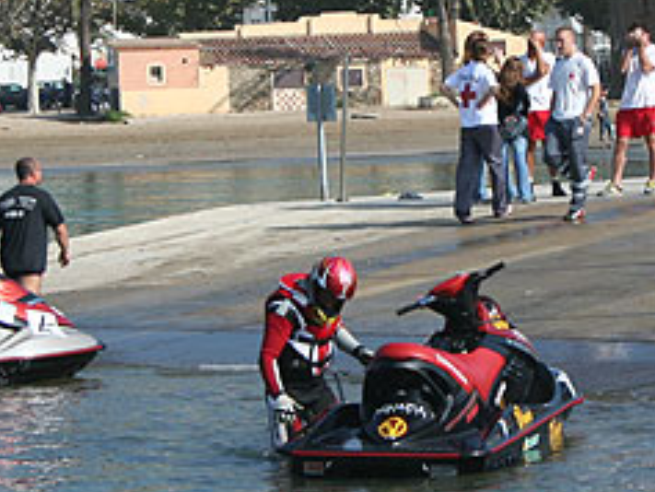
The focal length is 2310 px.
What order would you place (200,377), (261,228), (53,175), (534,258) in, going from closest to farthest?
1. (200,377)
2. (534,258)
3. (261,228)
4. (53,175)

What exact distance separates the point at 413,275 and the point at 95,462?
8.05 metres

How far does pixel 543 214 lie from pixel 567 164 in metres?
1.22

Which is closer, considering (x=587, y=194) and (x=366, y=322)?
(x=366, y=322)

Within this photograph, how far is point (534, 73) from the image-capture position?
26.2 metres

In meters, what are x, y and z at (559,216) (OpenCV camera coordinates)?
(2.62, -0.33, 26.00)

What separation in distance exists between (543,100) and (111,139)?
53.8m

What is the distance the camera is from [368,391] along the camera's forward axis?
13346 millimetres

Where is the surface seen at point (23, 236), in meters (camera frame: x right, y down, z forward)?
(-2.55, -0.08, 19.48)

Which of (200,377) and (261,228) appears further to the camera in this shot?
(261,228)

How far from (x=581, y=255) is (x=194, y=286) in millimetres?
3924

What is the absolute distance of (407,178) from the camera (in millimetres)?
47686

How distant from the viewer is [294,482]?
13.5 m

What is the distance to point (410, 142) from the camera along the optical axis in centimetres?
6813

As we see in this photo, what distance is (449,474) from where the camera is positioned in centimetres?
1313

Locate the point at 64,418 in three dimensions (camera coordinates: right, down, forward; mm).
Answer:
(-1859, 1224, 16442)

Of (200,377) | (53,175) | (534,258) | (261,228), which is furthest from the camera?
(53,175)

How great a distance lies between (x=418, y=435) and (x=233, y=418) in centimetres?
313

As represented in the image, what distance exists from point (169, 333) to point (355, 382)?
3.29 metres

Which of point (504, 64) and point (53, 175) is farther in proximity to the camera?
point (53, 175)

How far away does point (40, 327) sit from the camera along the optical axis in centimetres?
1810

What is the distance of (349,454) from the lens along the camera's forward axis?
13164 mm

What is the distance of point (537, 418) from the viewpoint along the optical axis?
13.7 m
